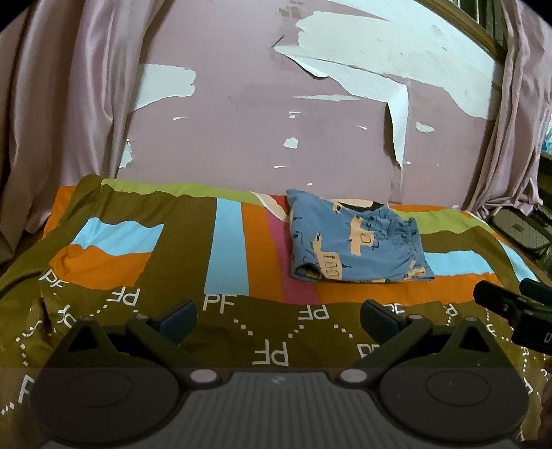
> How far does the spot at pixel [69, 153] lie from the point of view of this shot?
13.5 in
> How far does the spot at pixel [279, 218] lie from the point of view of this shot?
16.2 in
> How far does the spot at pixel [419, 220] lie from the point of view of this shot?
19.8 in
